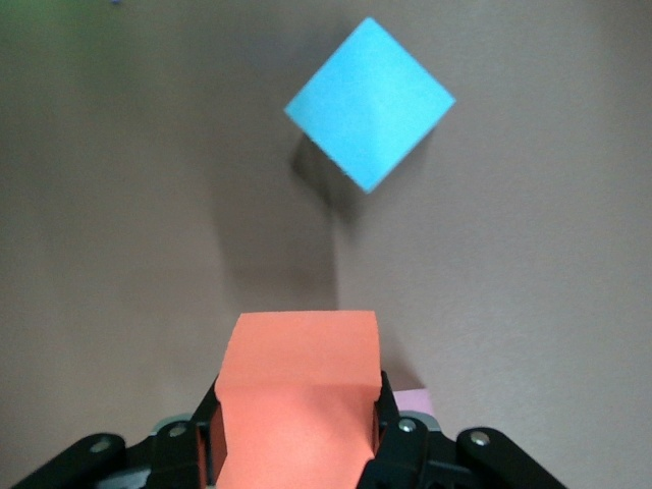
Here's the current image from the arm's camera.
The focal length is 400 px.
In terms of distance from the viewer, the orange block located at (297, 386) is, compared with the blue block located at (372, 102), closer.
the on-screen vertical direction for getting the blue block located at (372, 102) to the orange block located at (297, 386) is down
